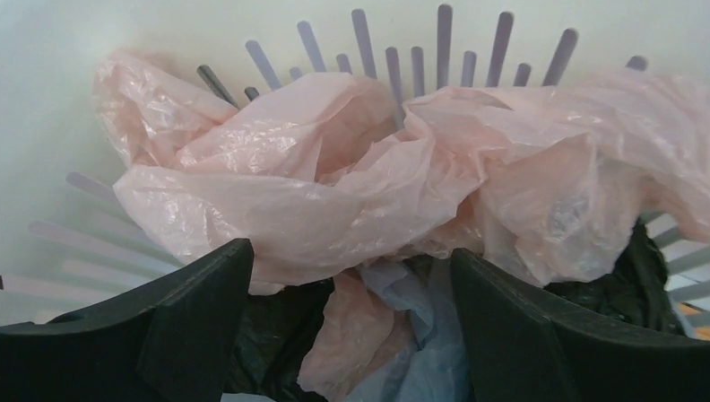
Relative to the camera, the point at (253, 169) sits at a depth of 14.8 cm.
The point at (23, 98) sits 14.9 cm from the camera.
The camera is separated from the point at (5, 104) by 14.6 cm.
